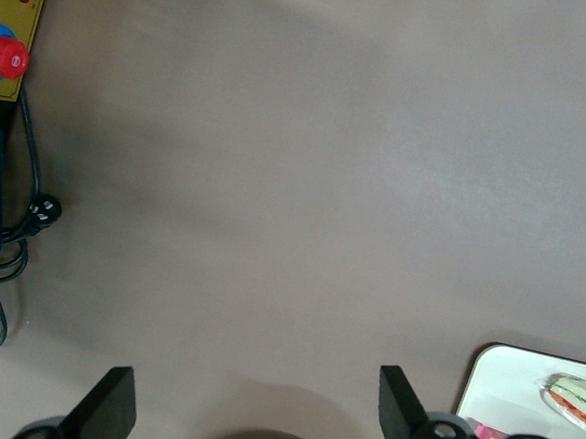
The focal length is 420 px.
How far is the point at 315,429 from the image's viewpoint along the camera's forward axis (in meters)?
0.571

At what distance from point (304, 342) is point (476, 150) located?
325 millimetres

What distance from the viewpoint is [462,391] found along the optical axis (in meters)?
0.552

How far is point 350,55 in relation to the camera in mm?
489

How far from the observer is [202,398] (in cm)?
57.6

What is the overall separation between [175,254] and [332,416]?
30.4 centimetres

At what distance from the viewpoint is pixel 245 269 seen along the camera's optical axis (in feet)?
1.771

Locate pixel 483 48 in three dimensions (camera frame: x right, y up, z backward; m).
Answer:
(0.221, 0.199, -0.478)

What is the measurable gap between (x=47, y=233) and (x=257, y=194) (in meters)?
0.282

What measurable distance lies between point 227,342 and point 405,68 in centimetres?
41.1

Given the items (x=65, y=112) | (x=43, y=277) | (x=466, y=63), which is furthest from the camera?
(x=43, y=277)

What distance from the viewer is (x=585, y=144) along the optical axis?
0.490 m

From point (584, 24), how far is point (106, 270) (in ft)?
2.139

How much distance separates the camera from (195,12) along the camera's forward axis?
1.617ft

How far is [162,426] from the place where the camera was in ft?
1.927

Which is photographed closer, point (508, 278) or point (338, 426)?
point (508, 278)

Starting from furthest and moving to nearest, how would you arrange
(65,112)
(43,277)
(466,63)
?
(43,277), (65,112), (466,63)

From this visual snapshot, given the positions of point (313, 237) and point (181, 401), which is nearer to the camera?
point (313, 237)

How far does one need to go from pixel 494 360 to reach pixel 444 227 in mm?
189

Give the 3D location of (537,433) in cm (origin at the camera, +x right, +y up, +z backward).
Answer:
(33.7, -29.3, -55.9)

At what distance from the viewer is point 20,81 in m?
0.509

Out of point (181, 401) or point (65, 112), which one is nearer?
point (65, 112)

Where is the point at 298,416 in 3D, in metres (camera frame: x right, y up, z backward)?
(0.008, -0.271, -0.571)
